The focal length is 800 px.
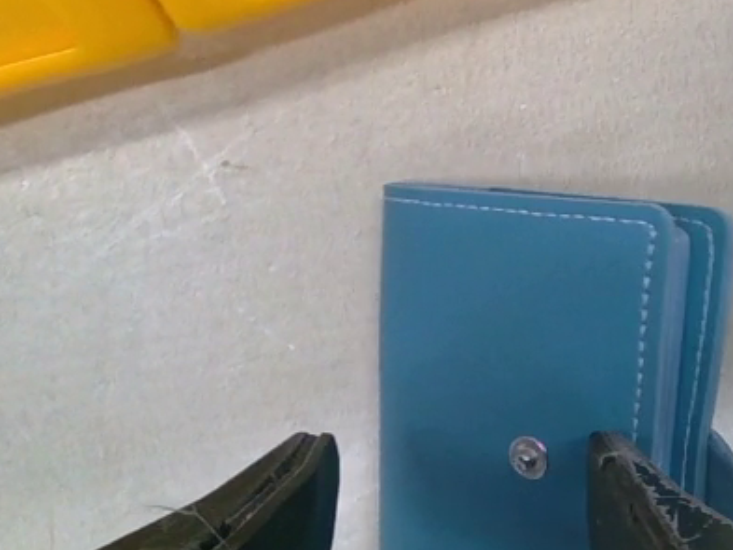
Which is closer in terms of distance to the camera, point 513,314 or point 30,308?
point 513,314

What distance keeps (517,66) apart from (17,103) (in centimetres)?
11.3

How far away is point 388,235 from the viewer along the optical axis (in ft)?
0.587

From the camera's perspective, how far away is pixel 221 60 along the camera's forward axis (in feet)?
0.627

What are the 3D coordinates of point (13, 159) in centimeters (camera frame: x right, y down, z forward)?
(-7.9, -2.6, 19.9)

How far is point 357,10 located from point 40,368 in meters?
0.114

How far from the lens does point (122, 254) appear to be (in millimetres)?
200

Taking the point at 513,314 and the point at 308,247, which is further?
the point at 308,247

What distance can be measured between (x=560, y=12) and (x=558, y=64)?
1.2cm

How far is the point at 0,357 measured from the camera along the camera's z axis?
0.680 feet

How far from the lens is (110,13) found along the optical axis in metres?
0.154

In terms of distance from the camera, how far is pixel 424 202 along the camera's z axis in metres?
0.172

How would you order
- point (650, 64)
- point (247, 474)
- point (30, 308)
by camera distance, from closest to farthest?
point (247, 474) → point (650, 64) → point (30, 308)

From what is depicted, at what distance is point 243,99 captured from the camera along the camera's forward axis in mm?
192

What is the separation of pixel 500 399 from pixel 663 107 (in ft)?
0.262

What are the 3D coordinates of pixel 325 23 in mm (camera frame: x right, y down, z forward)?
(-8, -56, 187)

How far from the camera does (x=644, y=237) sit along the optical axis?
140 millimetres

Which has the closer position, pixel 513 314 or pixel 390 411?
pixel 513 314

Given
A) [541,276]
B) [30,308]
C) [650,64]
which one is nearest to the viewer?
[541,276]

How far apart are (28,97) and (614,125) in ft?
0.438

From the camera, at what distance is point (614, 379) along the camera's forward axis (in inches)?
5.75

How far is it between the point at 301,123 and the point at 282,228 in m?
0.025

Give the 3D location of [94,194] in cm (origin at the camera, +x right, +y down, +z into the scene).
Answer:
(-6.2, -1.8, 19.9)
